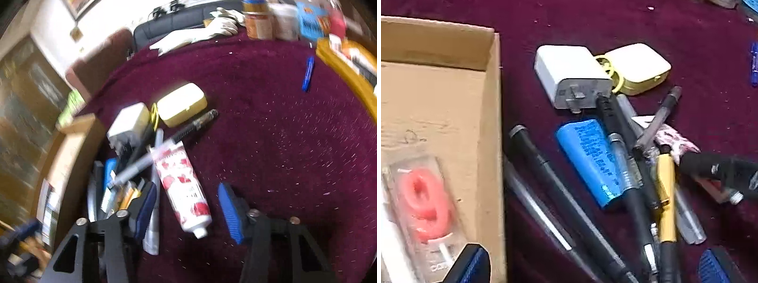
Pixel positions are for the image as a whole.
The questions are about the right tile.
[request] Give me the width of the blue cylinder located at (595, 167), please. In centimeters, please. Answer in JSON.
[reply] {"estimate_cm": 2.8}
[request] Distance between the yellow case located at (637, 69) and the pink candle pack located at (424, 201) please
In centimeters, please. Answer in JSON.
[reply] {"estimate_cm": 22.2}
[request] checking depth order, the pink candle pack located at (424, 201) or the white charger located at (572, 81) nearer the camera? Answer in JSON.
[reply] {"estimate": "pink candle pack"}
